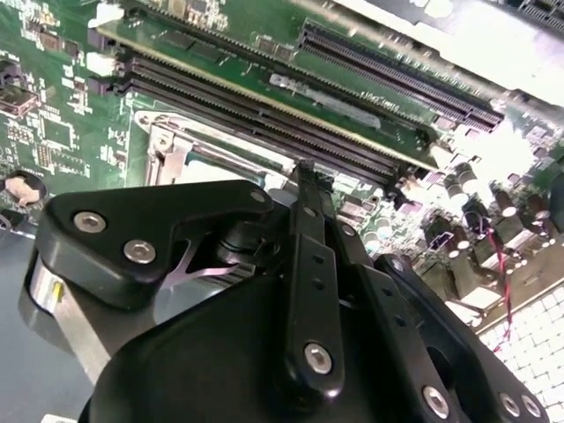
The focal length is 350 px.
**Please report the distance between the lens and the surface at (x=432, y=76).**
0.142 meters.

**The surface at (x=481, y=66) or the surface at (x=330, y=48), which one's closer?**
The surface at (x=481, y=66).

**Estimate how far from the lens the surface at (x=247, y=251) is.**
0.110 meters.

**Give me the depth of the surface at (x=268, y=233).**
0.109 meters.

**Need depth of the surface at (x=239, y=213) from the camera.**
0.102 meters.

